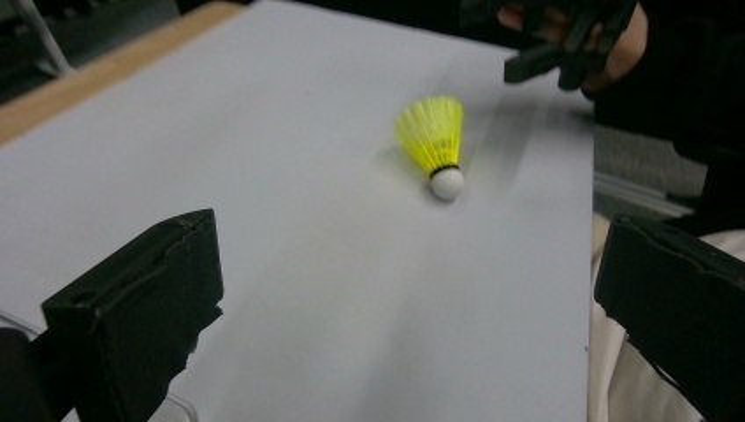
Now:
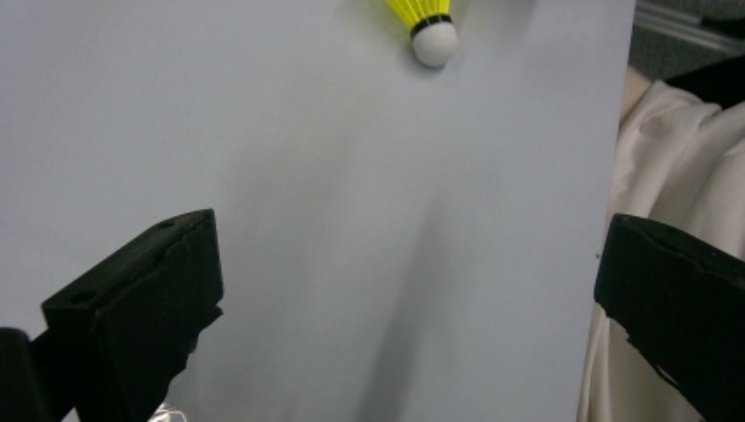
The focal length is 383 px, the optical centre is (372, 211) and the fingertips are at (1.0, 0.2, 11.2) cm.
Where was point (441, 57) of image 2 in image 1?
[452, 192]
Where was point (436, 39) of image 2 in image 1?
[448, 179]
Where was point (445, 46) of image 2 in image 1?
[454, 185]
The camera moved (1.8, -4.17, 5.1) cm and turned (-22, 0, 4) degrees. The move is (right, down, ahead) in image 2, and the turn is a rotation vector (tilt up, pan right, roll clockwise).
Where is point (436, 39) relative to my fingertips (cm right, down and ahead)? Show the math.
Same point in image 1: (448, 179)
Lens distortion: small
Without the rotation = (448, 179) rotated by (22, 0, -4) degrees = (449, 12)
Shift in y = 12 - 39 = -27 px
Pixels from centre = 12 - 211 = -199 px
Depth = (focal length × move down - pixels from centre × move ahead) / shift = (383 × (-4.17) - (-199) × 5.1) / (-27) = (-1597.11 - (-1014.9)) / (-27) = -582.21 / (-27) = 21.6 cm
Right of the camera = (x - centre x) × depth / focal length = (436 - 372) × 21.6 / 383 = 3.6 cm
Down from the camera = (y - centre y) × depth / focal length = (39 - 211) × 21.6 / 383 = -9.7 cm
From the fingertips = (right, down, depth) - fingertips = (3.6, -9.7, 21.6) - (1.0, 0.2, 11.2) = (2.6, -9.9, 10.4) cm
Between the fingers? no
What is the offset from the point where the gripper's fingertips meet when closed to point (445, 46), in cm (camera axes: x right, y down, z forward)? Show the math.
Same point in image 1: (454, 185)
Lens distortion: small
Without the rotation = (454, 185) rotated by (22, 0, -4) degrees = (455, 19)
Shift in y = 19 - 46 = -27 px
Pixels from centre = 19 - 211 = -192 px
Depth = (focal length × move down - pixels from centre × move ahead) / shift = (383 × (-4.17) - (-192) × 5.1) / (-27) = (-1597.11 - (-979.2)) / (-27) = -617.91 / (-27) = 22.9 cm
Right of the camera = (x - centre x) × depth / focal length = (445 - 372) × 22.9 / 383 = 4.4 cm
Down from the camera = (y - centre y) × depth / focal length = (46 - 211) × 22.9 / 383 = -9.9 cm
From the fingertips = (right, down, depth) - fingertips = (4.4, -9.9, 22.9) - (1.0, 0.2, 11.2) = (3.4, -10.1, 11.7) cm
Between the fingers? no
